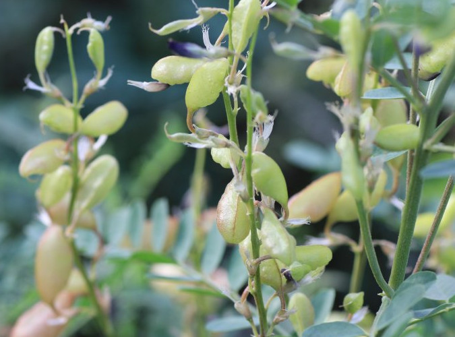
(1) Distance from camera: which is greater, the green seed pod at (x=52, y=263) or the green leaf at (x=159, y=223)? Answer in a sentence.
Solution: When the green seed pod at (x=52, y=263) and the green leaf at (x=159, y=223) are compared by camera distance, the farther is the green leaf.
(2) What's the green leaf at (x=159, y=223)'s width? No need to be exact. Answer in a sentence.
Solution: Edge to edge, the green leaf at (x=159, y=223) spans 6 mm.
(3) Could you tell me the width of the green seed pod at (x=52, y=263)? No need to be exact. Answer in a sentence.
Solution: The green seed pod at (x=52, y=263) measures 12 mm across.
(4) Can u tell how long the green seed pod at (x=52, y=263) is
No need to be exact. Answer in a sentence.
Solution: At its longest, the green seed pod at (x=52, y=263) measures roughly 25 mm.
